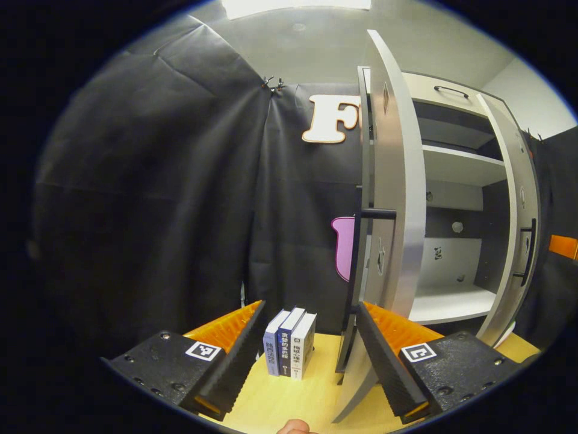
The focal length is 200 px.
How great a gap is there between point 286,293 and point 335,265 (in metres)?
0.238

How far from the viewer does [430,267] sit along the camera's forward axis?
507mm

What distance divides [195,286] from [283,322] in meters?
0.253

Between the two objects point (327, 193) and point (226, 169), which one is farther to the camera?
point (327, 193)

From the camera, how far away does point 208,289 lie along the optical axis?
19.14 inches

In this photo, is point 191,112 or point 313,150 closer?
point 191,112

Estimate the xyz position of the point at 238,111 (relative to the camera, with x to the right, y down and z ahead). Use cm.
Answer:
(-18.6, -40.8, 55.8)

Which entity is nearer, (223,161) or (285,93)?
(223,161)

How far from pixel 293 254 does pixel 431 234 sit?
512 millimetres

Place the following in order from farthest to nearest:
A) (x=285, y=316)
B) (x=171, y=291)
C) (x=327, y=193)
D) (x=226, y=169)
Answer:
(x=327, y=193) → (x=226, y=169) → (x=285, y=316) → (x=171, y=291)

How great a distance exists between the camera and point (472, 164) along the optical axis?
30.7cm

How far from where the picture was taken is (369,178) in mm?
330

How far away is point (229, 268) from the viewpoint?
57.0 centimetres

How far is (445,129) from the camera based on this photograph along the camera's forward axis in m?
0.411

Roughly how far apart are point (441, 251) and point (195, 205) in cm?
77.4

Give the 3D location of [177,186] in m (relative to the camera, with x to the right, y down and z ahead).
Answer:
(-0.262, -0.080, 0.393)

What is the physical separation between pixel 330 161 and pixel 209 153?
43.2 centimetres

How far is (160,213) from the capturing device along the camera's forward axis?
1.171ft

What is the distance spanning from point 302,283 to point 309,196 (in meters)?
0.380

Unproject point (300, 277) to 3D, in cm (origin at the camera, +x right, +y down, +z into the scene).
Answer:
(4.1, 26.6, 71.0)

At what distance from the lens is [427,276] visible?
509 mm

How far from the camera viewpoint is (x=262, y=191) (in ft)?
2.321

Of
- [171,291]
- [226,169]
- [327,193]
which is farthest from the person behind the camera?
[327,193]
